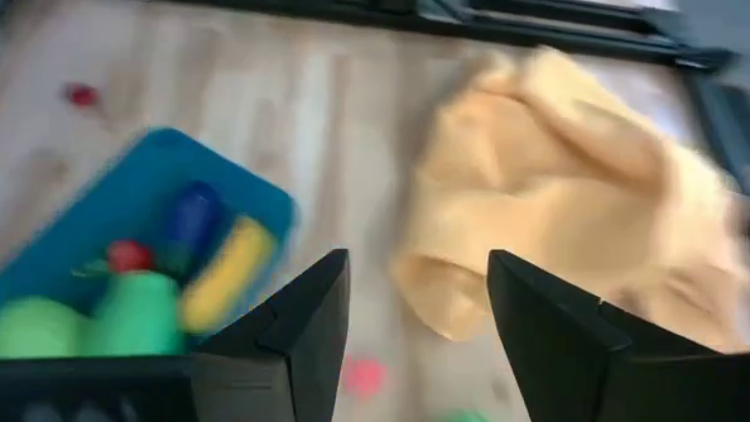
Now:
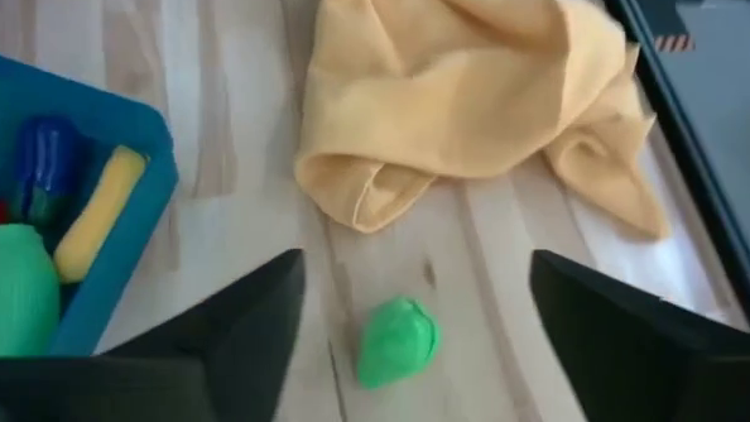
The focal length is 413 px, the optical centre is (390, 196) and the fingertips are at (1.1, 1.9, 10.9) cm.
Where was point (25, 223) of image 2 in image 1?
[165, 273]
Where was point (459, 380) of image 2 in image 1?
out of view
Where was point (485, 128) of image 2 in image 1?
[576, 254]
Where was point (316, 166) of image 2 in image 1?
[410, 264]
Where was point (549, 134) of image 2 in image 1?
[636, 271]
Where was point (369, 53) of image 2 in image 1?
[473, 167]
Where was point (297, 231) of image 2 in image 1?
[382, 321]
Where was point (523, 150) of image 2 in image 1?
[608, 283]
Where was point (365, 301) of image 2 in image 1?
[436, 408]
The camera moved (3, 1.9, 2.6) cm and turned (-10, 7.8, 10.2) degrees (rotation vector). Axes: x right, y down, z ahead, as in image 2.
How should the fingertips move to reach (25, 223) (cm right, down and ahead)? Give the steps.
Match in image 1: (165, 273)
Lens distortion: small
Corrected for the turn = (165, 273) rotated by (10, -7.8, -10.2) degrees = (106, 250)
Disparity in x = 106 − 25 = 81 px
Pixels from centre = 106 − 390 = -284 px
Depth = (focal length × move right − pixels from centre × move ahead) / disparity = (413 × 3 − (-284) × 2.6) / 81 = (1239 − (-738.4)) / 81 = 1977.4 / 81 = 24.4 cm
Right of the camera ≈ -21.9 cm
Down from the camera ≈ 1.6 cm
From the fingertips = (right, down, depth) − fingertips = (-21.9, 1.6, 24.4) − (1.1, 1.9, 10.9) = (-23.0, -0.3, 13.5) cm
Between the fingers? no
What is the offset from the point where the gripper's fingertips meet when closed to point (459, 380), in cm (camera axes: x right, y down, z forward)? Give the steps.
Match in image 1: out of view, so can't triangulate
Estimated depth ≈ 29.3 cm
Right of the camera = (x − centre x) × depth / focal length = (459 − 390) × 29.3 / 413 = 4.9 cm
Down from the camera = (y − centre y) × depth / focal length = (380 − 196) × 29.3 / 413 = 13.1 cm
From the fingertips = (right, down, depth) − fingertips = (4.9, 13.1, 29.3) − (1.1, 1.9, 10.9) = (3.8, 11.2, 18.4) cm
Between the fingers? no
